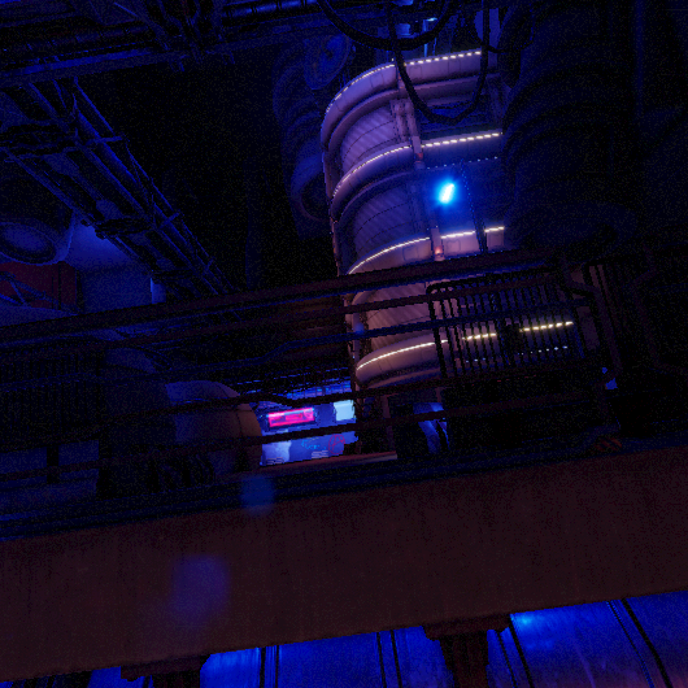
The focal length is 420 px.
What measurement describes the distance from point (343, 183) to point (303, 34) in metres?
13.1

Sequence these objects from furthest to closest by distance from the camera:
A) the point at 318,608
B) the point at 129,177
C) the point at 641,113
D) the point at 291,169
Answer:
the point at 291,169 → the point at 129,177 → the point at 641,113 → the point at 318,608

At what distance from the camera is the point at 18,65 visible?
8.95 meters

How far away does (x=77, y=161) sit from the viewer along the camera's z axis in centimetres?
1458

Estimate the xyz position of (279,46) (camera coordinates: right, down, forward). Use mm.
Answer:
(-6820, -31173, 45283)

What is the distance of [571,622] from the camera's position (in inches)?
95.3

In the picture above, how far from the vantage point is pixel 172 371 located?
8.27 ft

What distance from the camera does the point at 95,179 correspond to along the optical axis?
15.5 metres

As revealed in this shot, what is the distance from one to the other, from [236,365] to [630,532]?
227 centimetres

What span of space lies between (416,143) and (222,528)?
2074 centimetres

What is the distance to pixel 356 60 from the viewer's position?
59.6 meters

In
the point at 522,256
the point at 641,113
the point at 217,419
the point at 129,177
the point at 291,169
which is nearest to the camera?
the point at 522,256

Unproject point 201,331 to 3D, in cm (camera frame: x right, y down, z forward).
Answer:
(-89, -7, 257)

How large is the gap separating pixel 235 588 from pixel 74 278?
5345cm

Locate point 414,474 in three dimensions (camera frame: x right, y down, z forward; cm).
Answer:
(39, 73, 229)

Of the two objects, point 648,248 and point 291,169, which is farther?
point 291,169

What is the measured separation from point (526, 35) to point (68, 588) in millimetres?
13609

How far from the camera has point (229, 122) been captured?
57.7m

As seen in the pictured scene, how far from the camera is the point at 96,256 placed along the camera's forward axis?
1723 inches

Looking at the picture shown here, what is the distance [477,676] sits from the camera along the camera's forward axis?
1993mm

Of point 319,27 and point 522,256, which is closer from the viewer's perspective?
point 522,256

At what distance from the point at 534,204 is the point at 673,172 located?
2.87 m

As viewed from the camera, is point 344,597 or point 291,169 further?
point 291,169
